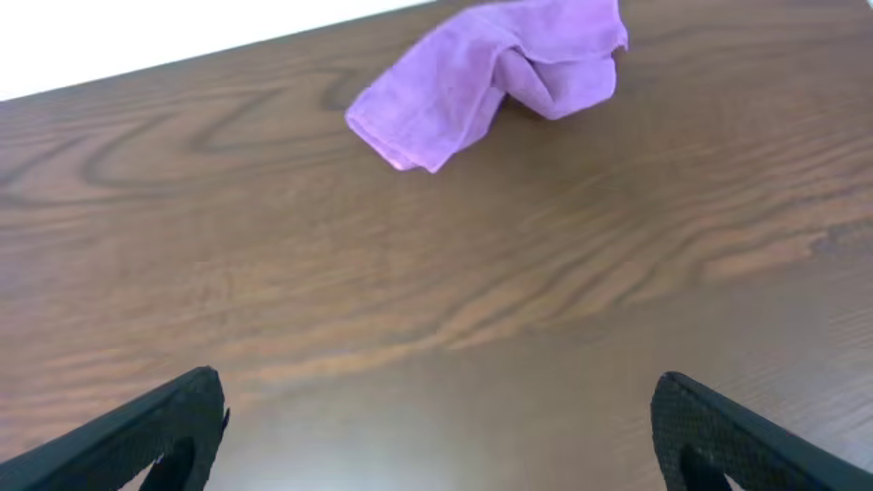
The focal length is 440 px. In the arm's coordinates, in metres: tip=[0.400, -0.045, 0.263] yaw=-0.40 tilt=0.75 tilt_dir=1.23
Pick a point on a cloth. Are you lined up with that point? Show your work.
Cloth: at (525, 48)
Going straight down, the gripper lands at: (450, 393)
Gap right in the picture ≈ 0.070 m
Gap up in the picture ≈ 0.294 m
Picture right, in the arm's axes = (cos(yaw), sin(yaw)) = (cos(-0.40), sin(-0.40)) = (0.921, -0.389)
Picture up, in the arm's axes = (-sin(yaw), cos(yaw)) = (0.389, 0.921)
Move = gap right * picture right + gap up * picture up = 0.070 * (0.921, -0.389) + 0.294 * (0.389, 0.921) = (0.179, 0.244) m
Target = tip + move = (0.400, -0.045) + (0.179, 0.244) = (0.579, 0.199) m
Distance to move = sqrt(0.179^2 + 0.244^2) = 0.303 m
Lined up (within 0.02 m)? 0.303 >= 0.02, so no
